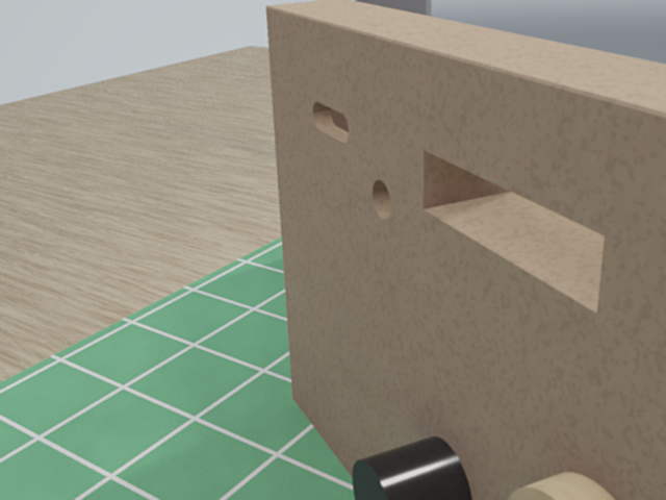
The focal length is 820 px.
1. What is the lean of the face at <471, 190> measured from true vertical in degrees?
0°
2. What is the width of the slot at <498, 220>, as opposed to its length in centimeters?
1.3 centimeters
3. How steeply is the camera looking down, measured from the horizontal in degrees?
23°
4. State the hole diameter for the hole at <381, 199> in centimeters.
1.0 centimeters
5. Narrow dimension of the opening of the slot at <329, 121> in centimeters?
0.7 centimeters
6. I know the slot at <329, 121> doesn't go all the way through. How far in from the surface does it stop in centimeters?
0.5 centimeters
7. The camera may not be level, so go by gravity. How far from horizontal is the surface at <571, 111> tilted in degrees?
90°
